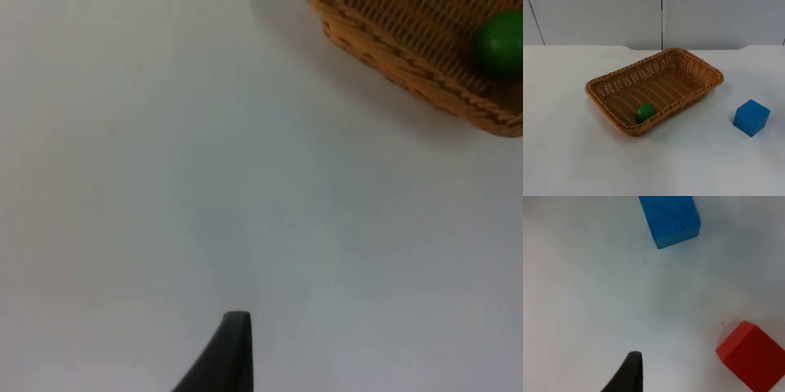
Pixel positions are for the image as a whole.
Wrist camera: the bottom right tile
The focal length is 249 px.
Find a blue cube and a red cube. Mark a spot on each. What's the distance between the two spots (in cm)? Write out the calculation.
Blue cube: at (670, 218), depth ~ 24.5 cm
Red cube: at (752, 357), depth ~ 23.0 cm
Gap in the image plane ~ 15.2 cm
Depth gap = 24.5 - 23.0 = 1.5 cm
Distance = sqrt(gap in the image plane**2 + depth gap**2) = sqrt(15.2**2 + 1.5**2) = 15.3 cm
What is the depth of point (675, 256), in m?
0.290
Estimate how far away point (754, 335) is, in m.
0.231
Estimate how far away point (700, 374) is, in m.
0.284
